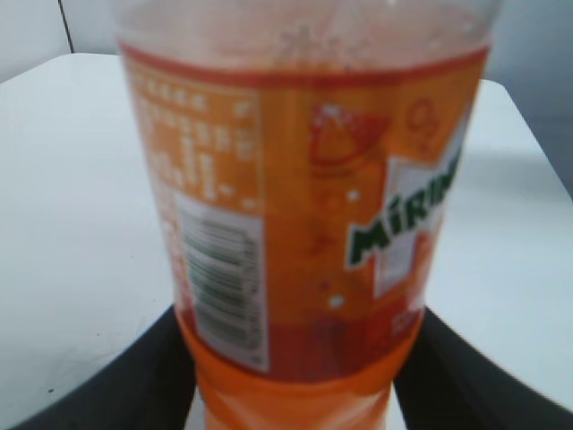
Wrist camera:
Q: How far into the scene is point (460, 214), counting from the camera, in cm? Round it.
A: 30
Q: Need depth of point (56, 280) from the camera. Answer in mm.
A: 252
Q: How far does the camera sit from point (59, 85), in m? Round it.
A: 0.52
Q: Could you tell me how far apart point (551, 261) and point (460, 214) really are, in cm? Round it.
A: 6
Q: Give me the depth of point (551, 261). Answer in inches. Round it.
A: 10
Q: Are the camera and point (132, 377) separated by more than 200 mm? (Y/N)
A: N
